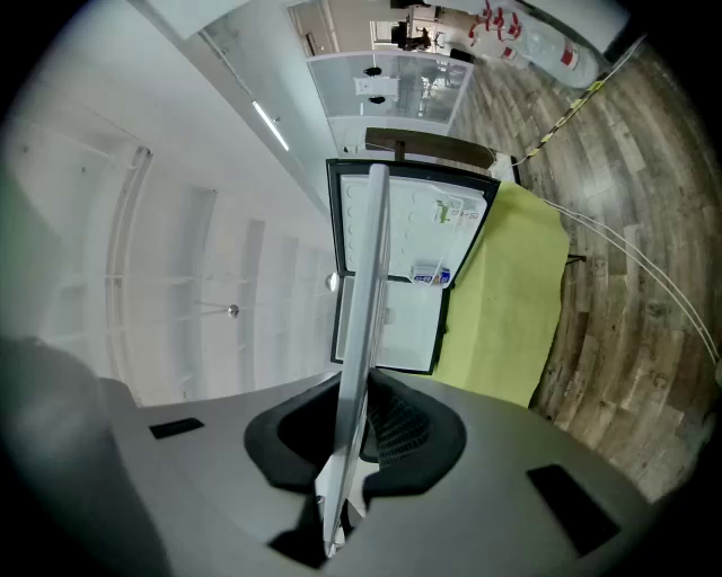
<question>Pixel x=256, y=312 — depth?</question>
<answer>136.3 cm</answer>
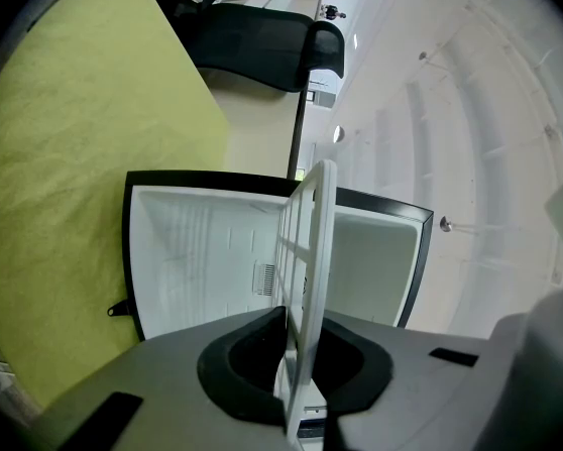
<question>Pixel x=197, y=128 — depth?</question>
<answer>35.1 cm</answer>
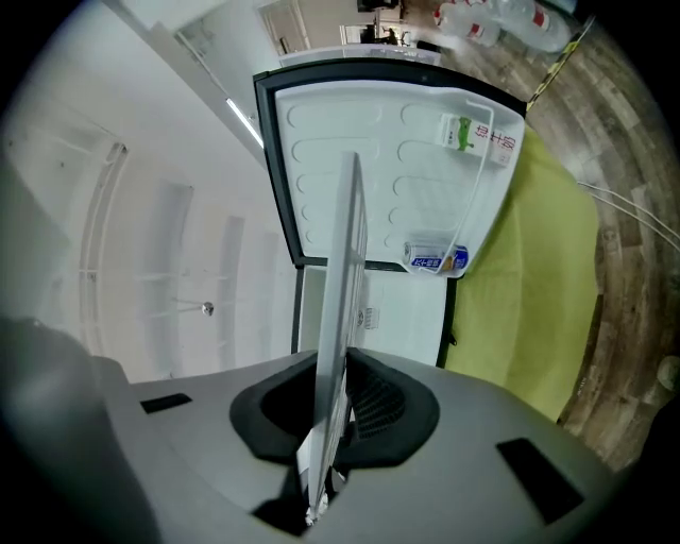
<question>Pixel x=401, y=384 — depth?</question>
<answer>6.0 cm</answer>
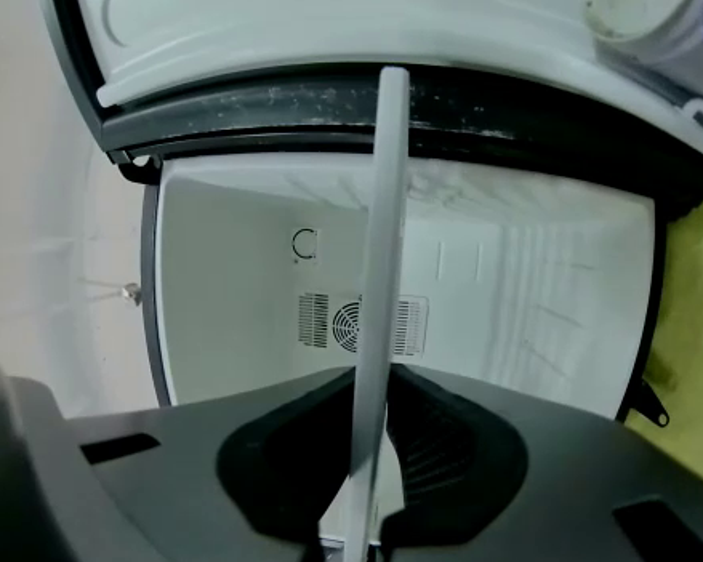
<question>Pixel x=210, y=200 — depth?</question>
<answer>21.7 cm</answer>
